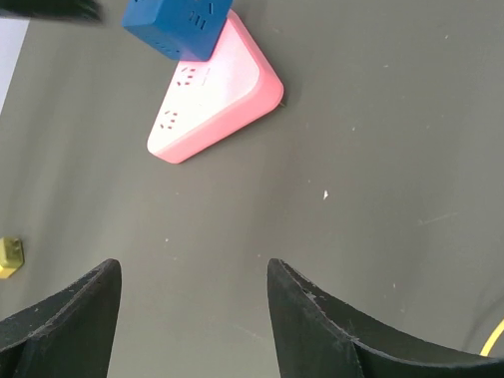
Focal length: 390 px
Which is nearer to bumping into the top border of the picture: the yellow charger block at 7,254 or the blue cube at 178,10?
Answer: The blue cube
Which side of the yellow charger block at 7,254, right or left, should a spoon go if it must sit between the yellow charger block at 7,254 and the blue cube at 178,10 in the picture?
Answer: Right
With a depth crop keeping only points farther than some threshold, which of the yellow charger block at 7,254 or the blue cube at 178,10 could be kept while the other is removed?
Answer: The yellow charger block
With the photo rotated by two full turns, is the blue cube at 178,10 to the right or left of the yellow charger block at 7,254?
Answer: Right
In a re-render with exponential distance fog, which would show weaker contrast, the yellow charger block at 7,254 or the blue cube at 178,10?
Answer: The yellow charger block
